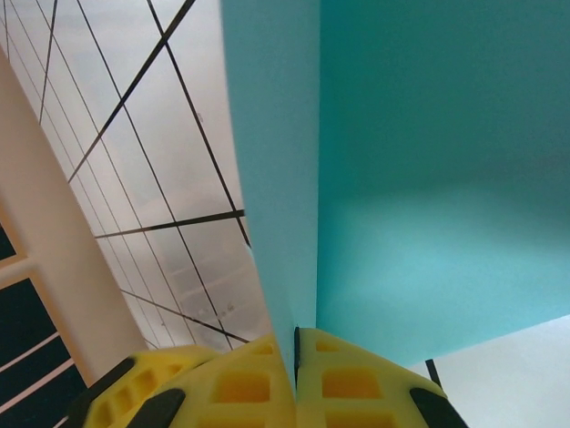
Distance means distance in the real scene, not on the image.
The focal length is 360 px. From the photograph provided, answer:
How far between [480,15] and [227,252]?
0.189m

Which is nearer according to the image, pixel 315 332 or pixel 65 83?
pixel 315 332

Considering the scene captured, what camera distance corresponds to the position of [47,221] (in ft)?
2.002

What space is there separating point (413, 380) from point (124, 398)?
0.138 metres

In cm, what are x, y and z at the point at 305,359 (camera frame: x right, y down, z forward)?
(0.4, 3.0, 7.3)

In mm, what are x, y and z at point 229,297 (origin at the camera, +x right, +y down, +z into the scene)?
(-41, 61, 264)

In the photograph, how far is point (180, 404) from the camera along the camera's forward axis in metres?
0.059

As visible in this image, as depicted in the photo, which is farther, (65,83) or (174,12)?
(65,83)

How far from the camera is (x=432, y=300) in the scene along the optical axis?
0.123 meters

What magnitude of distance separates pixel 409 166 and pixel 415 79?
0.025 metres

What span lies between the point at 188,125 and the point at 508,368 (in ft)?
0.610

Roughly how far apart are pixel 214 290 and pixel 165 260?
0.308 ft

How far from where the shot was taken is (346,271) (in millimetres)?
147

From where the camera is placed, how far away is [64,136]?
0.477m

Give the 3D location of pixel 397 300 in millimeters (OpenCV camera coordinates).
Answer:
(42, 32, 135)

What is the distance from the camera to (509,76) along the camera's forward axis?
0.082m

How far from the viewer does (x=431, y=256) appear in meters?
0.117

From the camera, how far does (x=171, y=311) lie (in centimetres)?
41.4

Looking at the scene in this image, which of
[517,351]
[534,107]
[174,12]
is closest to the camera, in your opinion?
[534,107]

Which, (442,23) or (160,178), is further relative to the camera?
(160,178)

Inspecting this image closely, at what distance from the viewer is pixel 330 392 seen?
7.1 cm

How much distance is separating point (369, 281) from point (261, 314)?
113 millimetres

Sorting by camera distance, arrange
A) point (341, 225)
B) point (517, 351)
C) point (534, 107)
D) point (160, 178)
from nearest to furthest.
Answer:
point (534, 107) → point (517, 351) → point (341, 225) → point (160, 178)
